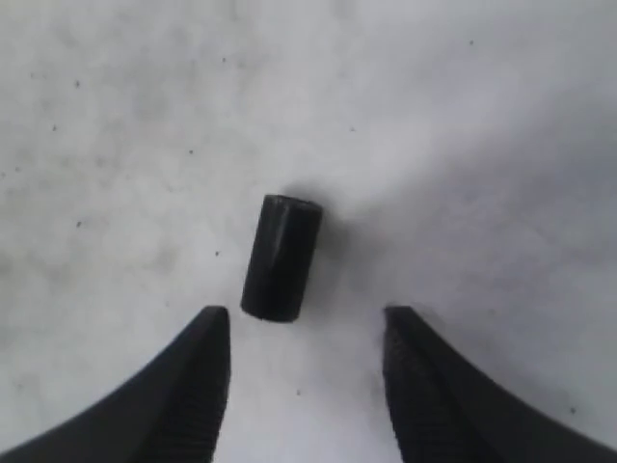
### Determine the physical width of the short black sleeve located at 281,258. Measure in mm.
16 millimeters.

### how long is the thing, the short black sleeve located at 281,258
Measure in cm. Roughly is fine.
3 centimeters.

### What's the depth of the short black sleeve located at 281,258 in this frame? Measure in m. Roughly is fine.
0.13 meters.

